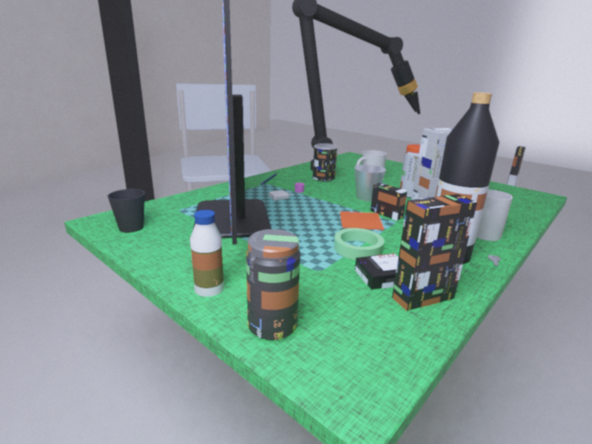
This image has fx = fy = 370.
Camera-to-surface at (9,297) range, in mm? 1604 millimeters
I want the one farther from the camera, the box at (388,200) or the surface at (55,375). the surface at (55,375)
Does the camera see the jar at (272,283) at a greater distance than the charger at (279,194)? no
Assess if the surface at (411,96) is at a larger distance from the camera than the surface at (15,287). no
